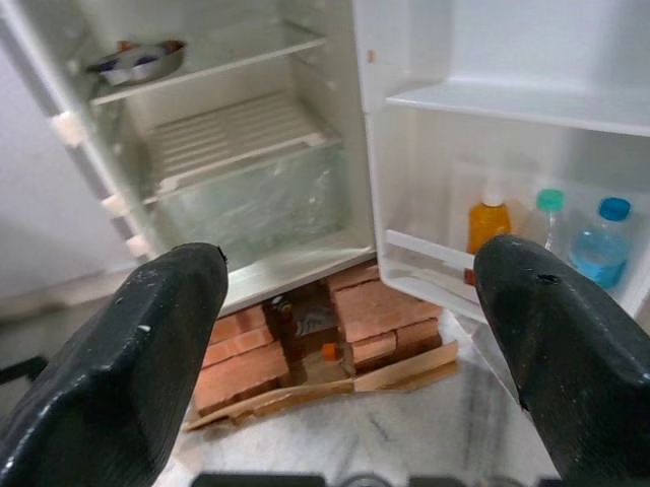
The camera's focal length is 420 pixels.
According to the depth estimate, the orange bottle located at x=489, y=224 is 23 in from the camera.
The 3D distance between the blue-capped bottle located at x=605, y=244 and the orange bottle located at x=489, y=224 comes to 5 in.
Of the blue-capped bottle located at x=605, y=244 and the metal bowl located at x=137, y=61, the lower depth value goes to the blue-capped bottle.
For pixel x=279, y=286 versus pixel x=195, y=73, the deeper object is pixel x=279, y=286.
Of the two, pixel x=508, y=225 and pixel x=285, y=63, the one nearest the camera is pixel x=508, y=225.
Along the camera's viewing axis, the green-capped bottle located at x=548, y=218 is 21 in out.
